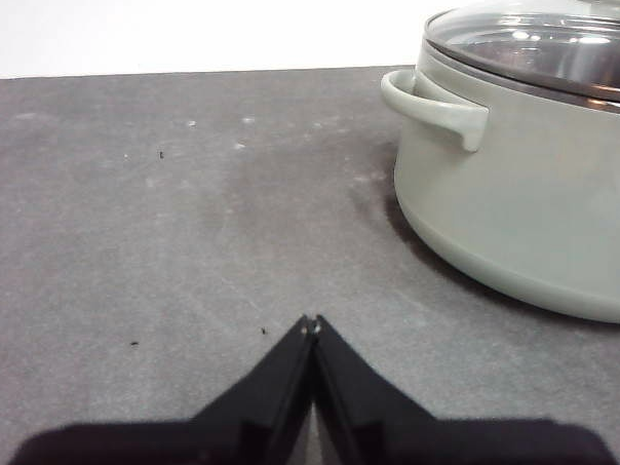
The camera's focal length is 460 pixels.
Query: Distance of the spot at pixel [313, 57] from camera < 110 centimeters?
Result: yes
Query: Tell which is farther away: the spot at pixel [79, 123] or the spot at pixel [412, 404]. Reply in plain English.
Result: That's the spot at pixel [79, 123].
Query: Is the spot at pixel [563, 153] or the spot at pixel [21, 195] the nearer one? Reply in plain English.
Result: The spot at pixel [563, 153], I think.
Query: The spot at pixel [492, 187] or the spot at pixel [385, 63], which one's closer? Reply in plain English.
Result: That's the spot at pixel [492, 187].
